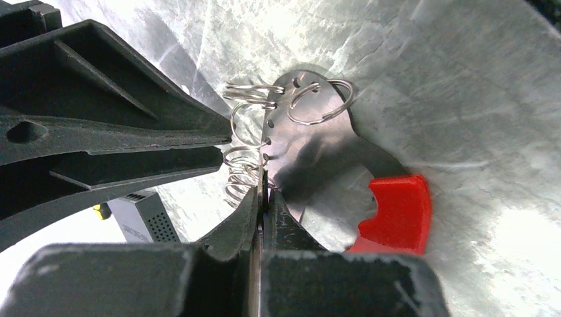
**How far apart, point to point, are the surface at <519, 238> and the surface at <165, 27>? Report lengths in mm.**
About 192 mm.

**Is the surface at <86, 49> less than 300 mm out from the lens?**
Yes.

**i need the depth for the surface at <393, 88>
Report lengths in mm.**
About 92 mm.

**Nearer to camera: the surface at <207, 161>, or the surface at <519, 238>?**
The surface at <519, 238>.

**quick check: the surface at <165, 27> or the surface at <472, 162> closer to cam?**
The surface at <472, 162>.

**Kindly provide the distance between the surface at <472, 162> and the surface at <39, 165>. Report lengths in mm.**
About 164 mm.

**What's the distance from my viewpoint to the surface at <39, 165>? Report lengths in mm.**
About 120 mm.

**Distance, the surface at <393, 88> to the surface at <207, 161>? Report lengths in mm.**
About 100 mm.

